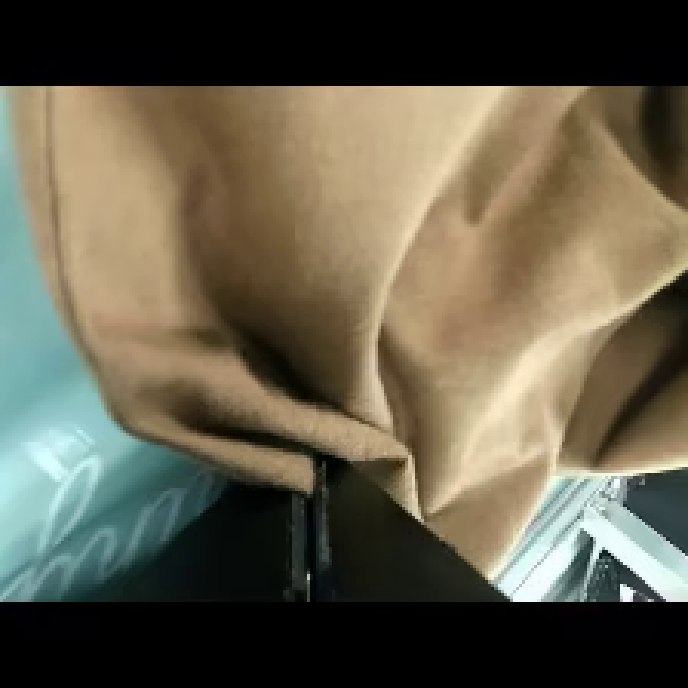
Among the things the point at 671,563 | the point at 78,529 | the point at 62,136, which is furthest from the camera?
the point at 671,563

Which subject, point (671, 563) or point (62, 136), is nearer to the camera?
point (62, 136)

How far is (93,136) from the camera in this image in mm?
127

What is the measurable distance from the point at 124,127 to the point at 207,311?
42mm

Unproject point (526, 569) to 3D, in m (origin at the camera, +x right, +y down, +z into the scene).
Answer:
(0.119, 0.123, 0.425)

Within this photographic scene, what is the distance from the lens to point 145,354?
145 millimetres

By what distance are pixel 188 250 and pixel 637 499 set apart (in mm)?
419

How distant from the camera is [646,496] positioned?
1.560ft

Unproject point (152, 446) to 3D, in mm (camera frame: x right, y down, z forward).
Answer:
(-39, 21, 171)

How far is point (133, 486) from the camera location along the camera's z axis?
172 mm

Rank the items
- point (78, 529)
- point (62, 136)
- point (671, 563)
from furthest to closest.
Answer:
point (671, 563) > point (78, 529) > point (62, 136)

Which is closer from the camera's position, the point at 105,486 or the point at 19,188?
the point at 19,188

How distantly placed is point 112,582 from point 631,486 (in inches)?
15.63

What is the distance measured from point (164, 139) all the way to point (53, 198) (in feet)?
0.076

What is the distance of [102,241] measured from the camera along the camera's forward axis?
0.135 meters

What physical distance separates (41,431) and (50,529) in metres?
0.025

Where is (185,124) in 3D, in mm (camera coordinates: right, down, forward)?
(-25, -43, 136)

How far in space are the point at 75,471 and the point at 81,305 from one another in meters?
0.040

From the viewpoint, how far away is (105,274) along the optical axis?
13.8 centimetres

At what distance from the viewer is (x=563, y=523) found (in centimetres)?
43.8

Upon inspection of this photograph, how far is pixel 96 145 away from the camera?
128 mm

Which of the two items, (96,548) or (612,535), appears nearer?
(96,548)

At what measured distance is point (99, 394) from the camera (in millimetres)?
153
